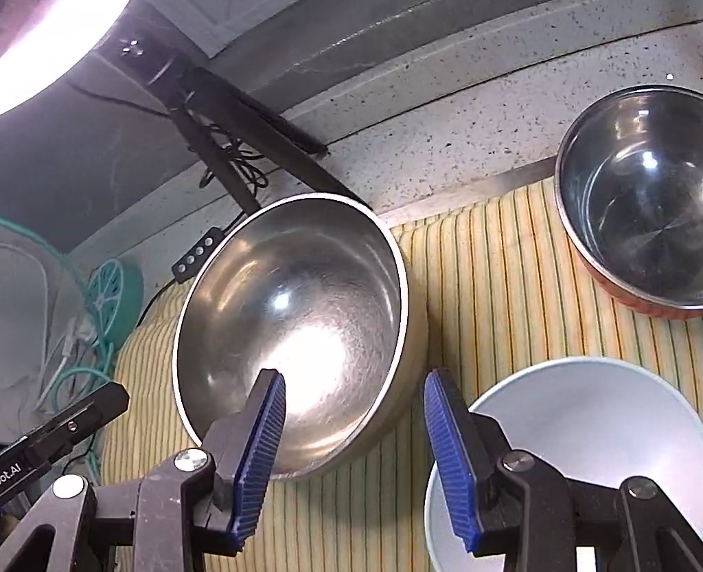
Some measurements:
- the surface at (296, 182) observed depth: 14.8 inches
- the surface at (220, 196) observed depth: 16.8 inches
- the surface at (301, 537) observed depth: 8.8 inches
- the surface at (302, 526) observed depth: 8.9 inches
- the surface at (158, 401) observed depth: 12.9 inches
